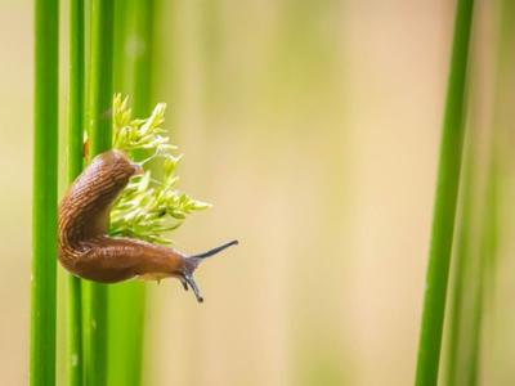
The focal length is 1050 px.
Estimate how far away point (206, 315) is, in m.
0.198
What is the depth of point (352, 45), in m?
0.180
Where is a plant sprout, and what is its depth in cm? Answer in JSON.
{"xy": [144, 189], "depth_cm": 14.8}
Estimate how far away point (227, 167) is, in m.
0.193
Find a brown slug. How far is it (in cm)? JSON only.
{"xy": [115, 250], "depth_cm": 14.8}
